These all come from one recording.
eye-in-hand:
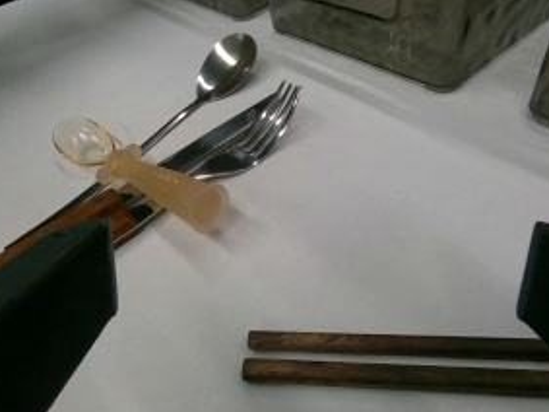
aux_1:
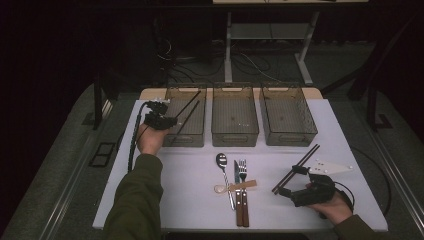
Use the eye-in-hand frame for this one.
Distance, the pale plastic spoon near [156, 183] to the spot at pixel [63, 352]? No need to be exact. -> Somewhere around 12 cm.
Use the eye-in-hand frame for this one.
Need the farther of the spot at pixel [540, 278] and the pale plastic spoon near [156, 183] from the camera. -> That's the pale plastic spoon near [156, 183].
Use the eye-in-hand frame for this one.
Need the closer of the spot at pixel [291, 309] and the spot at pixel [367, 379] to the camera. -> The spot at pixel [367, 379] sits closer.
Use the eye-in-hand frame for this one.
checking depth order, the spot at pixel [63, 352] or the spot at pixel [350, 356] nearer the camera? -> The spot at pixel [63, 352] is closest.
